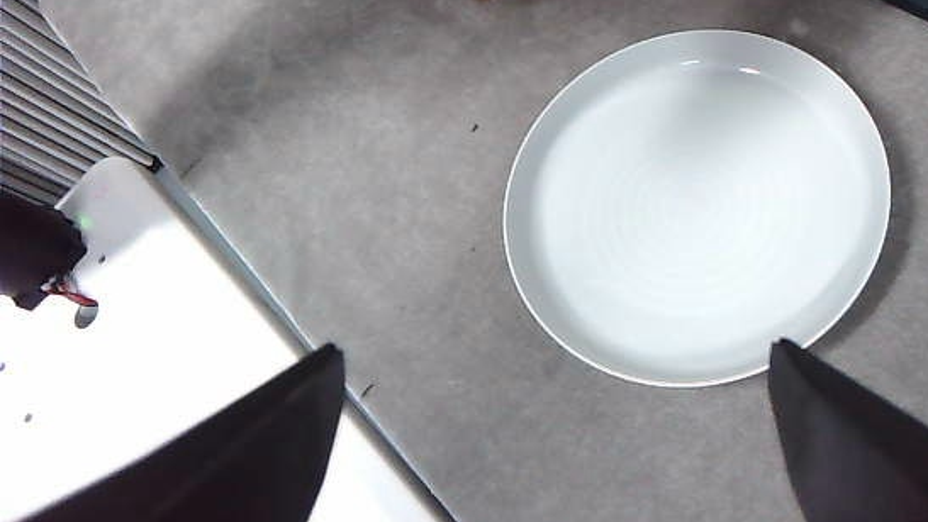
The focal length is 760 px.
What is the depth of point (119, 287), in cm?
49.8
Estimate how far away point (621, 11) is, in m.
0.449
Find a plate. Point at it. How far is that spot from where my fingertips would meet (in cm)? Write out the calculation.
Where the fingertips would meet: pixel (562, 366), depth ≈ 12.3 cm
Plate: pixel (698, 204), depth ≈ 37.9 cm
Forward = object depth − fingertip depth = 37.9 − 12.3 = 25.6 cm
Right of the fingertips ≈ 6.9 cm
Down from the fingertips ≈ -1.9 cm
Total distance = √(forward² + right² + down²) = √(25.6² + 6.9² + (-1.9)²) = 26.6 cm
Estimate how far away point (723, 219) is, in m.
0.371
